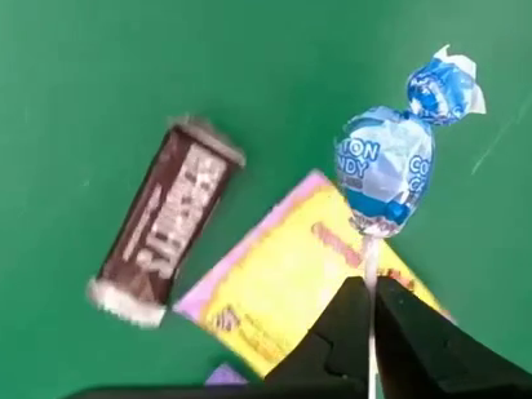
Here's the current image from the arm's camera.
Input: If the blue-wrapped lollipop at column 385, row 155 and the dark brown mini bar at column 165, row 220 traded places, would the dark brown mini bar at column 165, row 220 end up to the left or right of the blue-wrapped lollipop at column 385, row 155?
Output: right
Input: If something struck the dark brown mini bar at column 165, row 220 on its right as seen in the photo, would the dark brown mini bar at column 165, row 220 move toward the middle or the edge of the frame?
Output: the edge
Input: After rotating the photo 90 degrees clockwise, is the yellow packet at column 289, row 276 lower or higher than the blue-wrapped lollipop at column 385, row 155?
Output: higher
Input: If two balls were rolled at equal speed straight from the camera, one to the blue-wrapped lollipop at column 385, row 155 and one to the yellow packet at column 289, row 276, which object would be hit first, the yellow packet at column 289, row 276 or the blue-wrapped lollipop at column 385, row 155?
Output: the blue-wrapped lollipop
Input: For a loop over y counting down from height-1 in top-left-origin pixel coordinates, which is reached first, the blue-wrapped lollipop at column 385, row 155 or the yellow packet at column 289, row 276?
Output: the yellow packet
Input: Would it be incorrect to say the blue-wrapped lollipop at column 385, row 155 sits farther from the lens than the dark brown mini bar at column 165, row 220?
Output: yes
